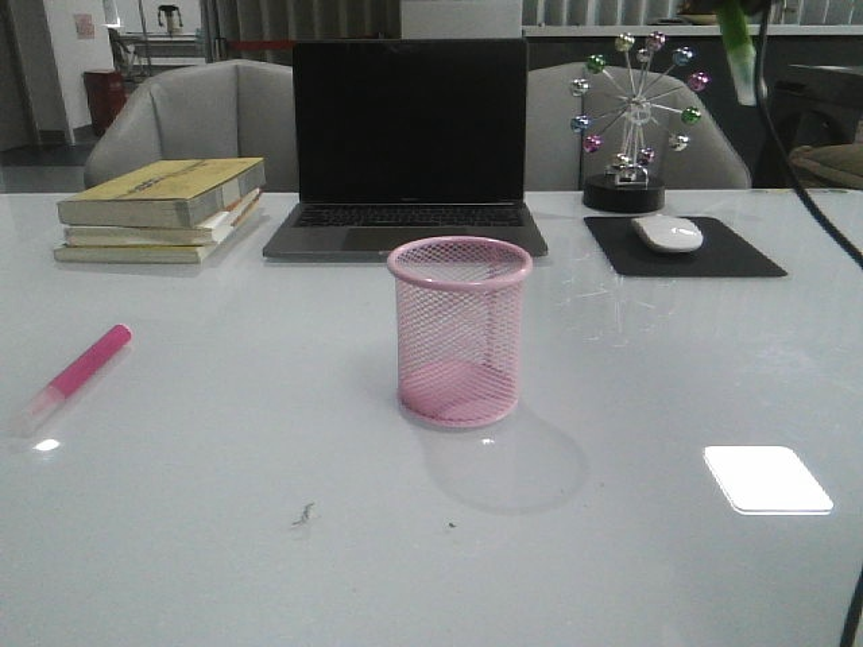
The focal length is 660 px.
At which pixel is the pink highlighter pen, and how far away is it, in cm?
(85, 365), 46.1 cm
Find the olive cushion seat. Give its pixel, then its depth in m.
(828, 166), 1.586 m
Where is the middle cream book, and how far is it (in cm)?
(209, 229), 69.6 cm
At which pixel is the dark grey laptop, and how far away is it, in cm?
(397, 140), 87.1 cm
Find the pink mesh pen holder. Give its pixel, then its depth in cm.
(460, 298), 37.9 cm
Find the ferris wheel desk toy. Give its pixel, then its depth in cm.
(656, 85), 111.1 cm
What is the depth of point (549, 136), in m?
1.124
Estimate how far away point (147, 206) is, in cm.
68.2
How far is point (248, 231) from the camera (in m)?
0.799
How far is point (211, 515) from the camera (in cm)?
34.4
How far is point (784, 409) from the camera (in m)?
0.432
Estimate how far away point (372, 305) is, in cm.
59.2
